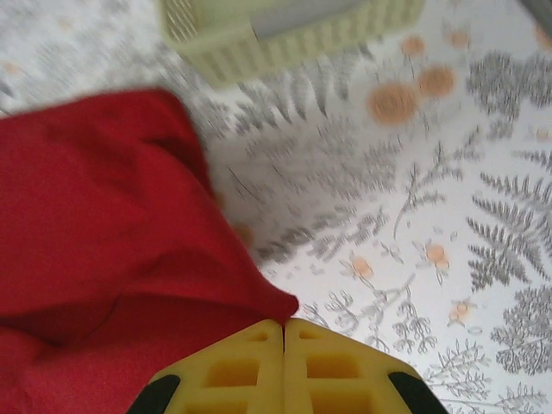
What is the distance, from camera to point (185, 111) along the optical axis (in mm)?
316

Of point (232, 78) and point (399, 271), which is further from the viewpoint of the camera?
point (232, 78)

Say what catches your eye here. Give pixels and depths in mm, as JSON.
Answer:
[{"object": "basket", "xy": [285, 30], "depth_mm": 233}]

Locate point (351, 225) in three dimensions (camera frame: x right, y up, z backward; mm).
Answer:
(59, -15, -273)

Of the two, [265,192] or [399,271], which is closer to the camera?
[399,271]

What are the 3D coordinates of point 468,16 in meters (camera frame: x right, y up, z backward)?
(0.164, 0.164, -0.287)

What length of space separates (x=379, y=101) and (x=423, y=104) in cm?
3.6

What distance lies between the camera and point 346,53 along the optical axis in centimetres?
30.2

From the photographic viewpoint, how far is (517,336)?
23.7 cm

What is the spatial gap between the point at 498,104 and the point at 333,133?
0.437 feet

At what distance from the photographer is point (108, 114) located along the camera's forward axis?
287 millimetres

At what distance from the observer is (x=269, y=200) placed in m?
0.290

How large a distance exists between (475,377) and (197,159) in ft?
0.903

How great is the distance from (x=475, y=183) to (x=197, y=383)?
0.875 ft

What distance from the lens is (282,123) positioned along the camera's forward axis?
0.301m

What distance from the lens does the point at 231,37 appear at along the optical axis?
233 mm

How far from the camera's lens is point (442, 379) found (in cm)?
24.1
